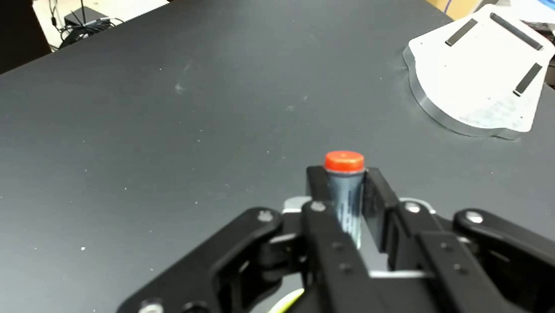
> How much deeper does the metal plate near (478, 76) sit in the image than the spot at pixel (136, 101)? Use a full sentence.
The depth of the metal plate near (478, 76) minus the depth of the spot at pixel (136, 101) comes out to 10 centimeters.
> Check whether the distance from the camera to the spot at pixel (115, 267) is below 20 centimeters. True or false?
false
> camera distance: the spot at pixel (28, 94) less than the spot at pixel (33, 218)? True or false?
false
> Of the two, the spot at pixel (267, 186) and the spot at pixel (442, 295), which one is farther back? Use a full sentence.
Between the spot at pixel (267, 186) and the spot at pixel (442, 295), the object deeper in the scene is the spot at pixel (267, 186).
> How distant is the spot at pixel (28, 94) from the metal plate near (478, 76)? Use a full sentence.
The vector from the metal plate near (478, 76) to the spot at pixel (28, 94) has a length of 54 centimeters.
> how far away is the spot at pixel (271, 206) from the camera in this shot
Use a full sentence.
The camera sees the spot at pixel (271, 206) at a depth of 36 centimeters.
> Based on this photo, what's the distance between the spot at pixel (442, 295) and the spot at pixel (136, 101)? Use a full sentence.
The spot at pixel (442, 295) and the spot at pixel (136, 101) are 37 centimeters apart.
